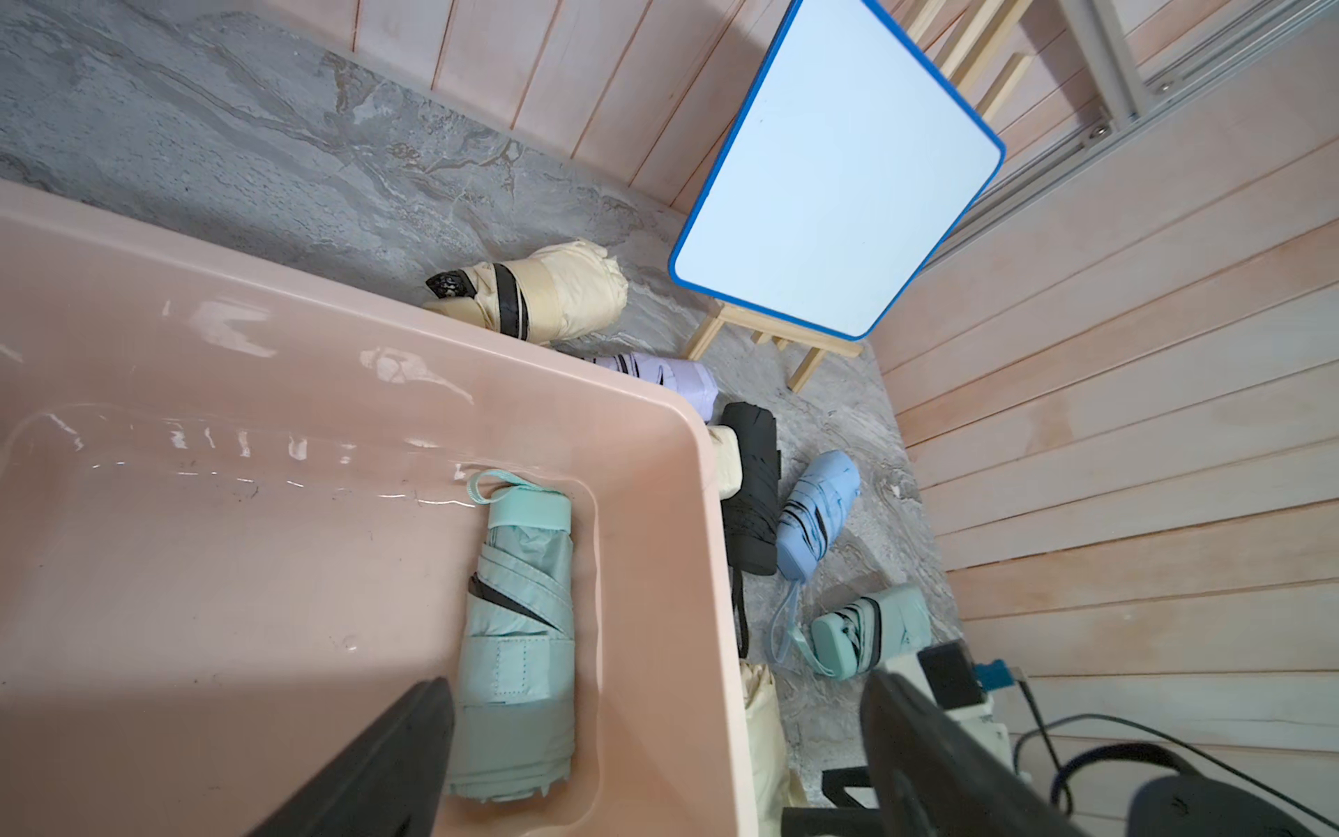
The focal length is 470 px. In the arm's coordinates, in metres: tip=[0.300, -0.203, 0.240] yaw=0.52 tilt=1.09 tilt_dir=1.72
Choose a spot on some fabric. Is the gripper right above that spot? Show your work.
Fabric: pixel (513, 742)
Spot straight below the gripper: (421, 701)
Gap right in the image ≈ 0.040 m
Gap up in the image ≈ -0.017 m
Image right, in the arm's axes = (cos(yaw), sin(yaw)) = (cos(0.52), sin(0.52)) = (0.868, 0.497)
Image up, in the arm's axes = (-sin(yaw), cos(yaw)) = (-0.497, 0.868)
Move = gap right × image right + gap up × image up = 0.040 × (0.868, 0.497) + (-0.017) × (-0.497, 0.868) = (0.043, 0.005) m
New position = tip + move = (0.300, -0.203) + (0.043, 0.005) = (0.343, -0.198) m
Length of the move = √(0.043² + 0.005²) = 0.043 m
Lined up (within 0.02 m)? 0.043 ≥ 0.02, so no
